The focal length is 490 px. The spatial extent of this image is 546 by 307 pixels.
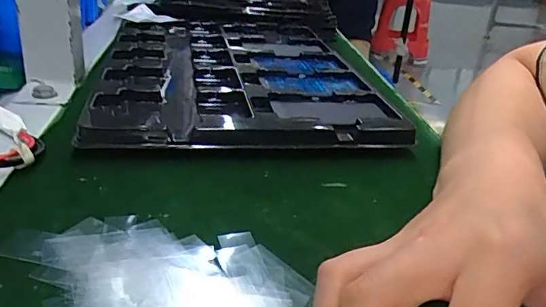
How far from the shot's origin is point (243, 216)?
271 millimetres

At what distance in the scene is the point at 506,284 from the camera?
16.6 centimetres

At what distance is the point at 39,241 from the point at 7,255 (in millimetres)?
14

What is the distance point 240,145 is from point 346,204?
7.9cm

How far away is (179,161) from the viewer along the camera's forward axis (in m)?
0.309

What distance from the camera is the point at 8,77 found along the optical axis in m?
0.389

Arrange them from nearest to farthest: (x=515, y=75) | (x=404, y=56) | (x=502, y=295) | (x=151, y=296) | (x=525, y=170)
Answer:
(x=502, y=295)
(x=151, y=296)
(x=525, y=170)
(x=515, y=75)
(x=404, y=56)

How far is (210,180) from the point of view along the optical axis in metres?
0.300

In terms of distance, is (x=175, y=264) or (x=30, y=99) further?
(x=30, y=99)

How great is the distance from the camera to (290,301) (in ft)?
0.704

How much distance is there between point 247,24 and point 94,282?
42.7 cm

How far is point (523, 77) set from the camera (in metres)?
0.346

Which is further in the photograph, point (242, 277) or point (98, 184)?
point (98, 184)

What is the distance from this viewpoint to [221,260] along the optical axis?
0.776 feet

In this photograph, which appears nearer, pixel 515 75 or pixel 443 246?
pixel 443 246

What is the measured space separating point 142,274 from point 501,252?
147mm

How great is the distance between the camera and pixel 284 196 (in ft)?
0.961

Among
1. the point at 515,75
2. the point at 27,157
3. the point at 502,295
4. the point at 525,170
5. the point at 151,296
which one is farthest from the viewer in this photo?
the point at 515,75

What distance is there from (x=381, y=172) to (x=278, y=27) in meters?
0.312

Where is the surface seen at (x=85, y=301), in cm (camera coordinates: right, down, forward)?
(-7.8, 6.1, 20.3)

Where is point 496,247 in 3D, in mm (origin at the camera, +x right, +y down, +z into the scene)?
(80, 34, 176)

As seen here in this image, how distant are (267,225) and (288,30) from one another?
1.226ft

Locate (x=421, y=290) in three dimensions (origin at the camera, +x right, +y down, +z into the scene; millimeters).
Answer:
(53, 49, 174)
